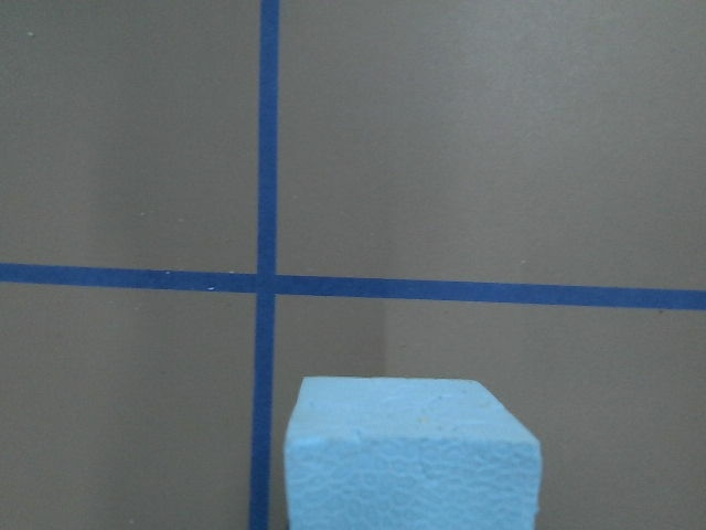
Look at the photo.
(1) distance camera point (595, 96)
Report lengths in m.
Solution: 0.260
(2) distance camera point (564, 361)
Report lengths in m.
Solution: 0.255
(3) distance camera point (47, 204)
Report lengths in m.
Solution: 0.267
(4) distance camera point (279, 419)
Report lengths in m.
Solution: 0.258
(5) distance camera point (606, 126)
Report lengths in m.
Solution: 0.259
